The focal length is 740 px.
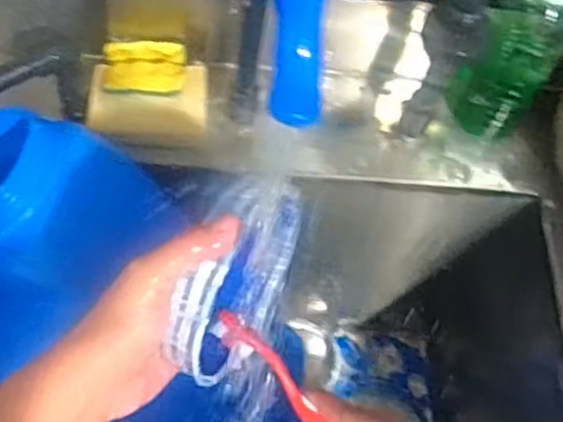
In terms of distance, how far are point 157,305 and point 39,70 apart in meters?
0.299

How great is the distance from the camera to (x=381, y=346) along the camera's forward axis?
964 mm

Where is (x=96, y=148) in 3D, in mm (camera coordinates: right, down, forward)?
(-144, -48, 558)

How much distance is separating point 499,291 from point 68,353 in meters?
0.694

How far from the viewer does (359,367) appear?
924 mm

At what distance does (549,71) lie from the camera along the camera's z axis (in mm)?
617

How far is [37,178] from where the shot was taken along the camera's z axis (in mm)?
531

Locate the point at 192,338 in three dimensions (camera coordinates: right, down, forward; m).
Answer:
(-0.048, 0.066, 0.391)

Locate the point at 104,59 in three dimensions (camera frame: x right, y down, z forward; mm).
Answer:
(-166, -141, 670)

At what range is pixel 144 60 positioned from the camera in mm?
660

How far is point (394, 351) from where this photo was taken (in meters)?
0.961

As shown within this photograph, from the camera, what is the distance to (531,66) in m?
0.622

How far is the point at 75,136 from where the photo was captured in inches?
21.79

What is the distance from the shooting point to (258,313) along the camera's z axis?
491 mm
